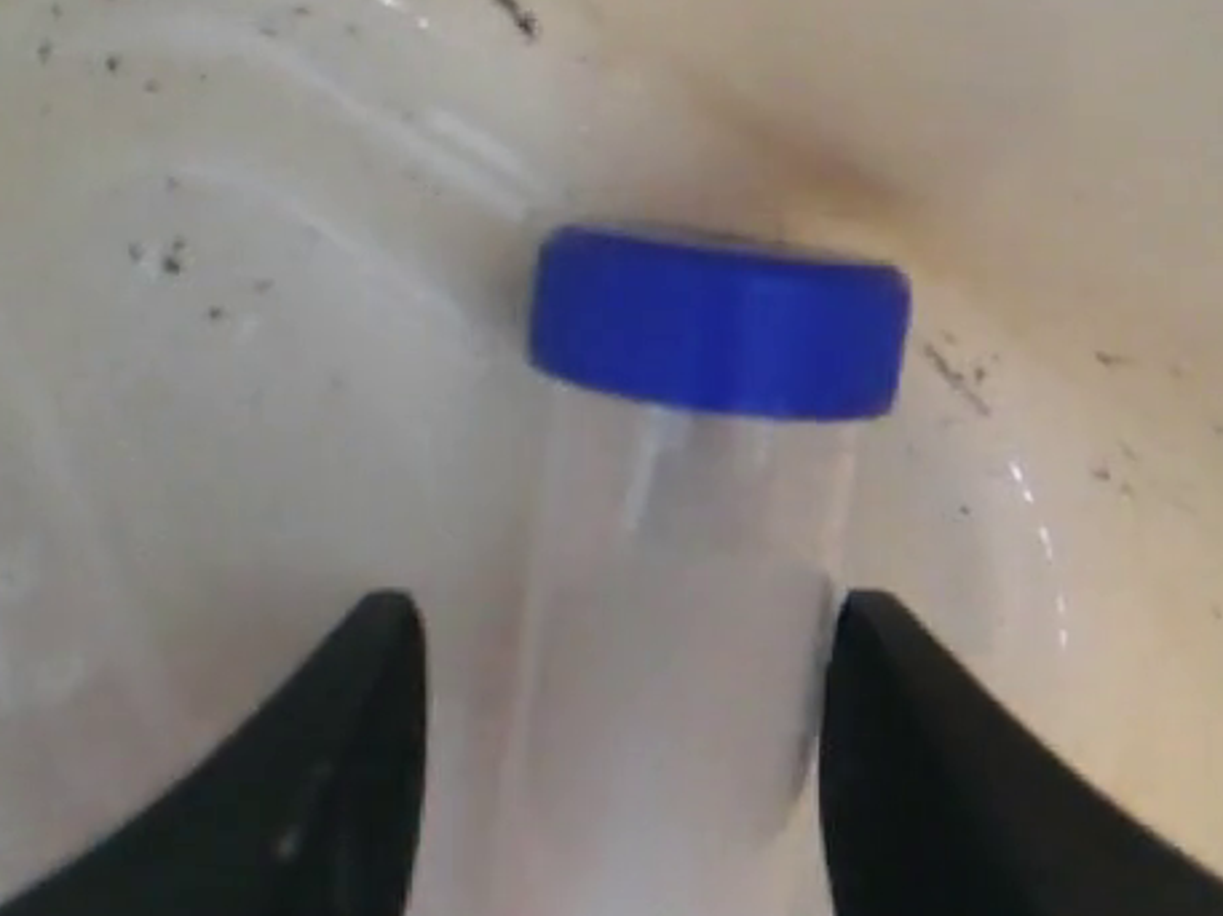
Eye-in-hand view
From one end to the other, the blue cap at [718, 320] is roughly 3.3 centimetres.
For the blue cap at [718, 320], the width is 1.4 centimetres.
